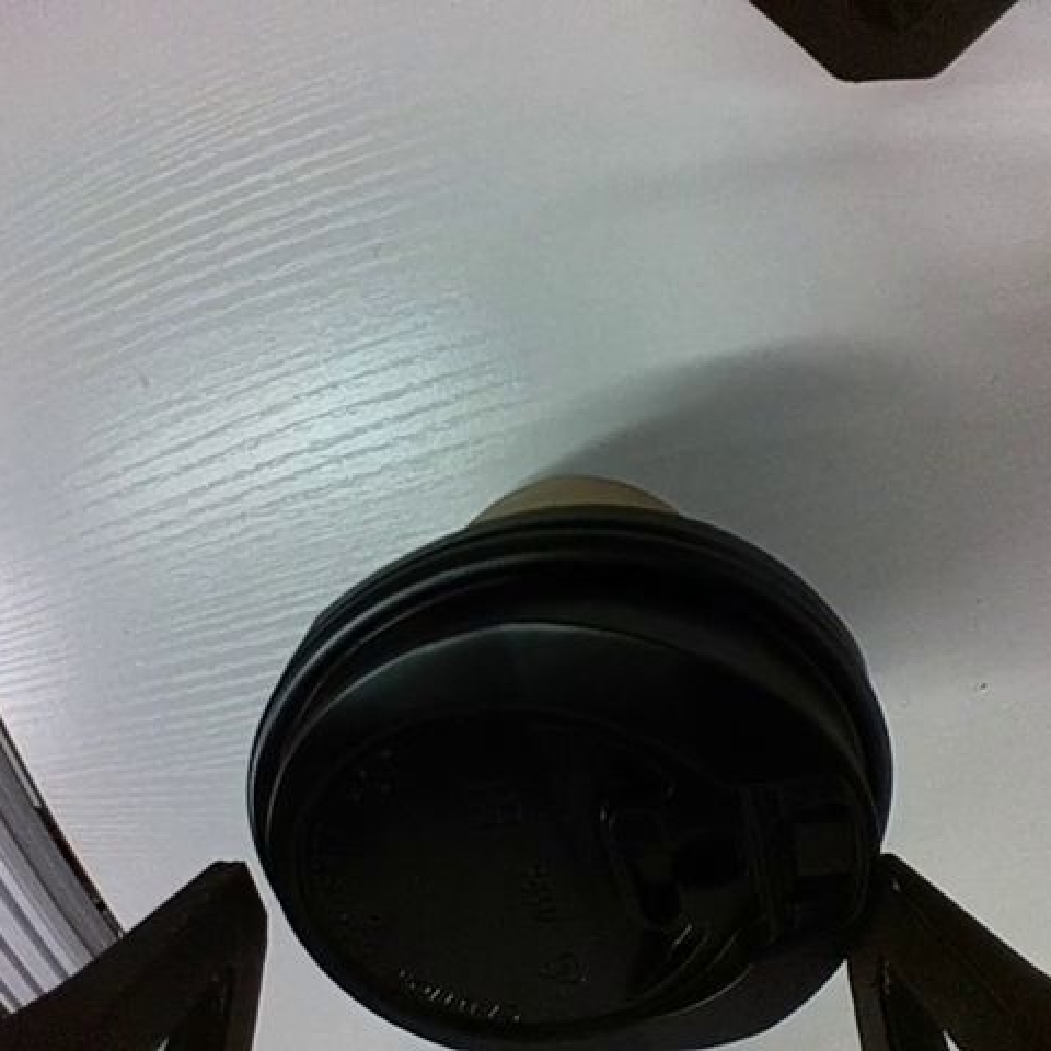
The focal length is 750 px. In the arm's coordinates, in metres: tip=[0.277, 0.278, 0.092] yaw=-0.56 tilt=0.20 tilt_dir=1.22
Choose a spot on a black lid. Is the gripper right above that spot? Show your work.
Black lid: pixel (570, 765)
Going straight down, the gripper lands at: (553, 910)
Offset right in the image ≈ 0.004 m
Offset up in the image ≈ 0.028 m
Image right, in the arm's axes = (cos(yaw), sin(yaw)) = (cos(-0.56), sin(-0.56)) = (0.847, -0.531)
Image up, in the arm's axes = (-sin(yaw), cos(yaw)) = (0.531, 0.847)
Move = offset right * image right + offset up * image up = 0.004 * (0.847, -0.531) + 0.028 * (0.531, 0.847) = (0.018, 0.022) m
New position = tip + move = (0.277, 0.278) + (0.018, 0.022) = (0.295, 0.300) m
Length of the move = sqrt(0.018^2 + 0.022^2) = 0.028 m
Lined up (within 0.02 m)? 0.028 >= 0.02, so no
